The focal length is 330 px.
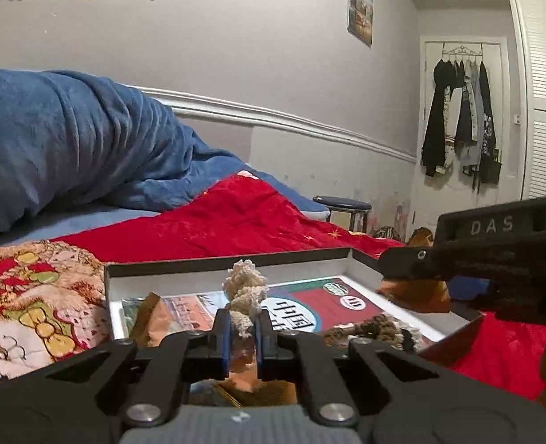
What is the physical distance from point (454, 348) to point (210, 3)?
1519 mm

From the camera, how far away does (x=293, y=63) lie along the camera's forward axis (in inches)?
65.36

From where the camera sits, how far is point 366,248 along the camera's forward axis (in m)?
0.616

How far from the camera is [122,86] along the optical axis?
62.8 cm

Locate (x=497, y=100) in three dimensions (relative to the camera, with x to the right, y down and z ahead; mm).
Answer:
(2144, -1155, 2432)

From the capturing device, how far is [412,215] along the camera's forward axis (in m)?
3.209

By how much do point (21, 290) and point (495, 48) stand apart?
368.4 cm

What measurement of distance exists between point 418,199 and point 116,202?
10.060 feet

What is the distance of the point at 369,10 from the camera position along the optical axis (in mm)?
2107

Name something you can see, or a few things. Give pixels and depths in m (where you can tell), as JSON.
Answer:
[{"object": "shallow box", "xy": [227, 261]}, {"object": "red printed card", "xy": [328, 305], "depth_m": 0.365}, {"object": "red blanket", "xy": [245, 217], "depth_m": 0.703}, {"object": "knobbly cream rope", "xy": [244, 299]}]

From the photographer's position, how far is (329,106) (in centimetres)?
194.2

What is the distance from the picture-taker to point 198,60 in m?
1.262

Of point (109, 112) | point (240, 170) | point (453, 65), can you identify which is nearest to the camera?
point (109, 112)

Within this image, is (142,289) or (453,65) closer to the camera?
(142,289)

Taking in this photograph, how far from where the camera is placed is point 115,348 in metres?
0.082

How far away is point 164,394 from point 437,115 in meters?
3.401

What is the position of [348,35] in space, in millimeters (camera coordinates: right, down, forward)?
(537, -1272, 1965)

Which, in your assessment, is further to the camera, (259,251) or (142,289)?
(259,251)
